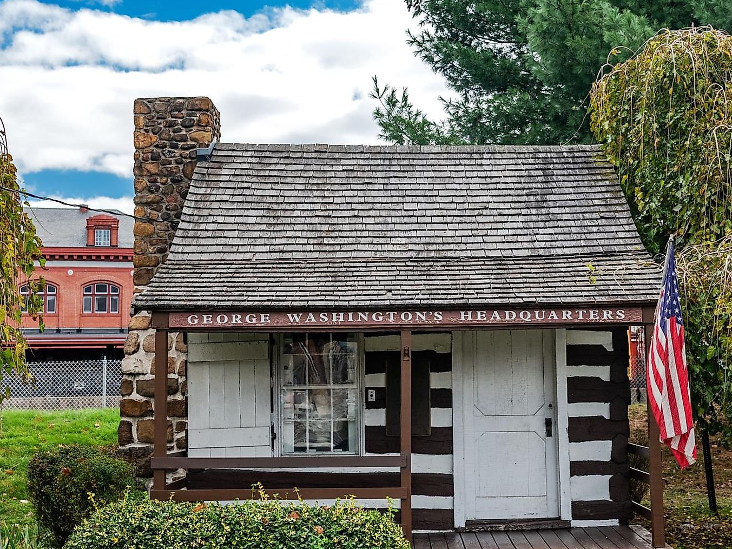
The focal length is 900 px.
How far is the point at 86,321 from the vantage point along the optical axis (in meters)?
46.3

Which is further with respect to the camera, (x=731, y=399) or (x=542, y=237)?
(x=542, y=237)

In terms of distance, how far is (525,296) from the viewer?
29.9 ft

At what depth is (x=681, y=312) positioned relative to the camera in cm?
897

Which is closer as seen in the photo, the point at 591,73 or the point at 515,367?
the point at 515,367

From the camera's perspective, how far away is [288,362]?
10472 mm

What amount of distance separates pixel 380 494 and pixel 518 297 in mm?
2557

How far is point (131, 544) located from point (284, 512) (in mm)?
1311

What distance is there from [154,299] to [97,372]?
71.6ft

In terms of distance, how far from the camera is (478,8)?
62.9 ft

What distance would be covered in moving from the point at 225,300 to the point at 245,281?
1.59 ft

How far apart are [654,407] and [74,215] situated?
44.4 metres

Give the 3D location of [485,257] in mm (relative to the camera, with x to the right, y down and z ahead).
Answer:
(1351, -191, 10149)

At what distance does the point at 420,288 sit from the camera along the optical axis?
9.39m

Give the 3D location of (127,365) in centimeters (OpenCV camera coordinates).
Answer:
(-312, 119, 1221)

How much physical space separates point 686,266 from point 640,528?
116 inches

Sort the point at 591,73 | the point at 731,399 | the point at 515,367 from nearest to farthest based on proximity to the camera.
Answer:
1. the point at 731,399
2. the point at 515,367
3. the point at 591,73

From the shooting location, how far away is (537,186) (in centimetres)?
1125

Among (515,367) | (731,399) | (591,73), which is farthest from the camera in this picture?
(591,73)

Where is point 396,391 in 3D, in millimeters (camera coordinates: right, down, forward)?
(358, 1315, 10239)

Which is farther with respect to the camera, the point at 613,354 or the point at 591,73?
the point at 591,73

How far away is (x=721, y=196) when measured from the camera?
9.78 meters

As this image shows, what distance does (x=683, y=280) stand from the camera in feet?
30.4
